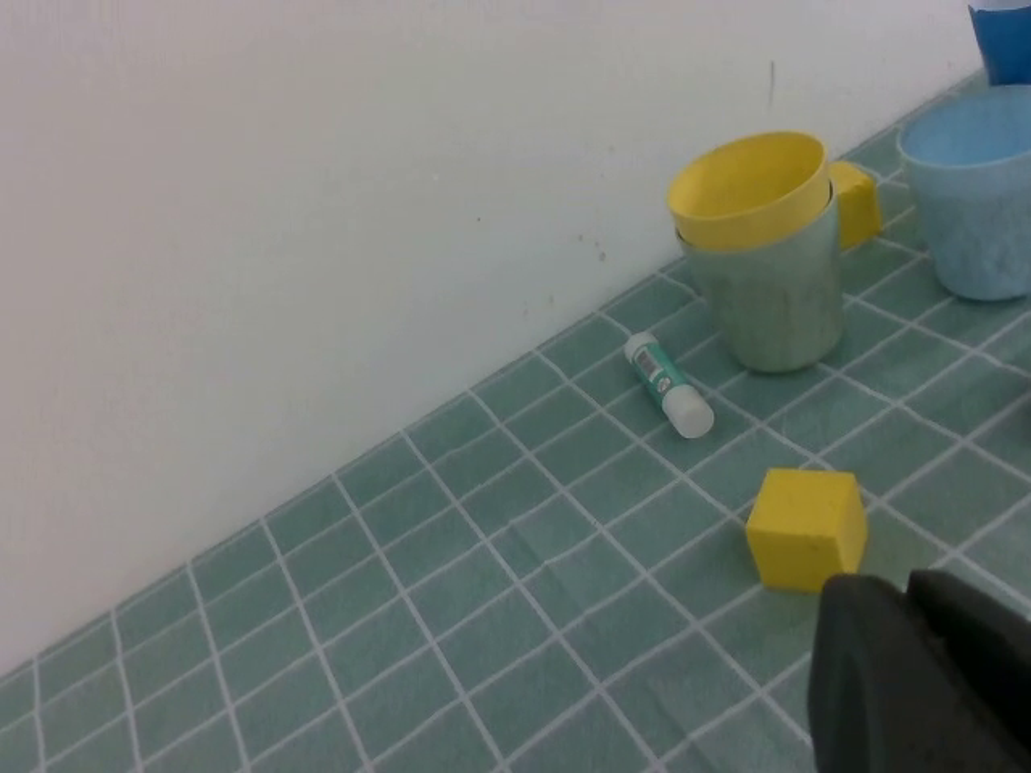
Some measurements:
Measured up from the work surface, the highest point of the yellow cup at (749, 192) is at 10.8 centimetres.
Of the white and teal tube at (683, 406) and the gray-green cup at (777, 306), the white and teal tube is less tall.
